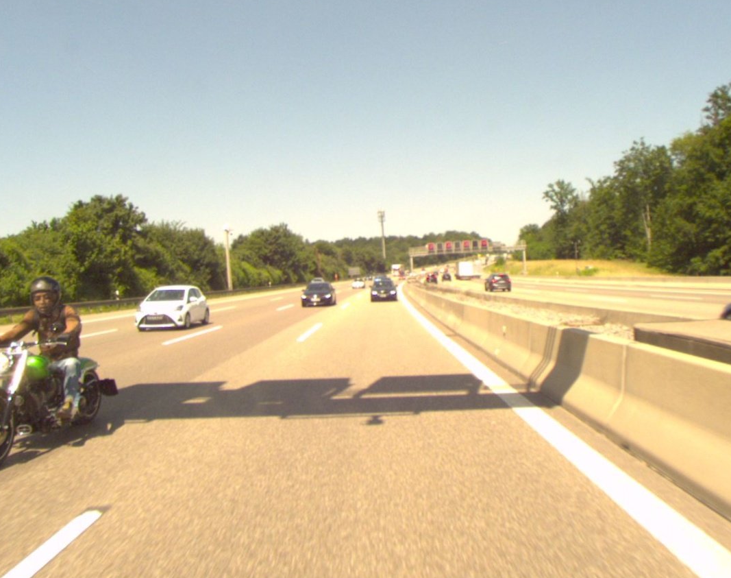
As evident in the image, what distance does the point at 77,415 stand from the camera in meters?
6.21

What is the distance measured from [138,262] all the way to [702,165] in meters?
67.6

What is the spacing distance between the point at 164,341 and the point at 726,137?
262ft

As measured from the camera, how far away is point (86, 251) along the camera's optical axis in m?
48.8

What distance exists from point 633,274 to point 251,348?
52.4 meters

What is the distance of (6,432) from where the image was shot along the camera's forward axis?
5540 millimetres

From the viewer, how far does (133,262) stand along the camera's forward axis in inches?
2167

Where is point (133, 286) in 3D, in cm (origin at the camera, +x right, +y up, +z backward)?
(-2061, 19, -5578)

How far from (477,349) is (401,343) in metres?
2.70

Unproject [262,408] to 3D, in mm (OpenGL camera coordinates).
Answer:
(-1359, -1576, -8287)

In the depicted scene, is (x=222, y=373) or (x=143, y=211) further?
(x=143, y=211)

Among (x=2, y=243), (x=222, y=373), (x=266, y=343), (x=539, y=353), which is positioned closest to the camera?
(x=539, y=353)

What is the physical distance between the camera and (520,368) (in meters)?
9.34

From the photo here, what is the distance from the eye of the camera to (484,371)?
34.9ft

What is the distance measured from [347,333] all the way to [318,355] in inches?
200

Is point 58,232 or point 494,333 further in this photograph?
point 58,232

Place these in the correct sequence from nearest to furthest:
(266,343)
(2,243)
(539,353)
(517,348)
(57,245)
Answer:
(539,353) → (517,348) → (266,343) → (2,243) → (57,245)

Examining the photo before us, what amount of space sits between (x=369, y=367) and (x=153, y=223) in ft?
217

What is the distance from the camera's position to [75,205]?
6094cm

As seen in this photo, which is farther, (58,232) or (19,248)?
(58,232)

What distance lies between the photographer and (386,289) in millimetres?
43970

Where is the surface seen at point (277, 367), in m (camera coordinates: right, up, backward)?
(-1.68, -1.51, -12.06)

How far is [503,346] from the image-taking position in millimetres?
11041
